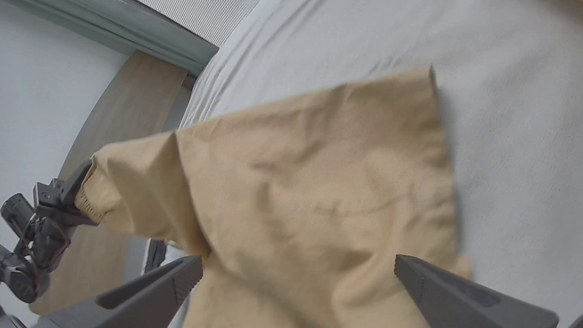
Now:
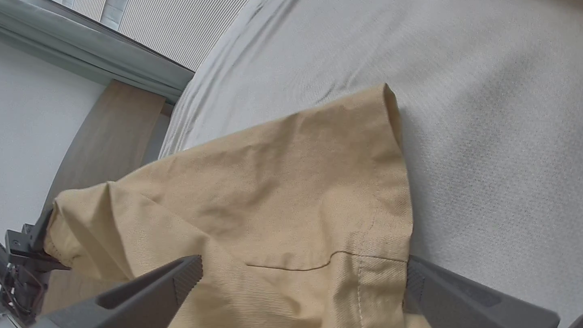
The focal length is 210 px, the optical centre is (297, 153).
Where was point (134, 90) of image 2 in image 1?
[157, 61]
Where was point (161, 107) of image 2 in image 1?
[183, 79]
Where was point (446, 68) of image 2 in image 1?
[475, 58]
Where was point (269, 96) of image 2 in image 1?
[310, 71]
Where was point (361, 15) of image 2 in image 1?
[403, 5]
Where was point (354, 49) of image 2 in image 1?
[396, 35]
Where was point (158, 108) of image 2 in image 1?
[179, 81]
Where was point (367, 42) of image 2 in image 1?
[409, 30]
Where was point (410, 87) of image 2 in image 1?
[446, 71]
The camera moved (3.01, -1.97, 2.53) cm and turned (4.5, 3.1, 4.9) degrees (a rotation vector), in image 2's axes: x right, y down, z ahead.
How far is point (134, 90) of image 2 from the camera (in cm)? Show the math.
In image 1: (157, 61)
Lens distortion: too large to triangulate
Depth ≈ 111.2 cm
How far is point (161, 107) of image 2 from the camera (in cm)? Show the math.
In image 1: (183, 79)
Lens distortion: too large to triangulate
Depth ≈ 120.0 cm
